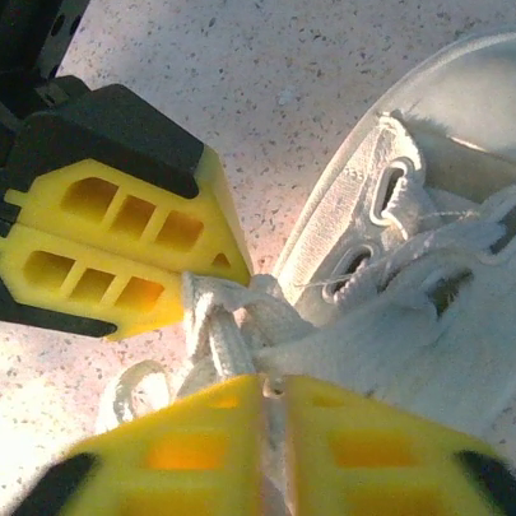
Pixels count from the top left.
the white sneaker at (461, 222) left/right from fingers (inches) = 2 right
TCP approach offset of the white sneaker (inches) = 2
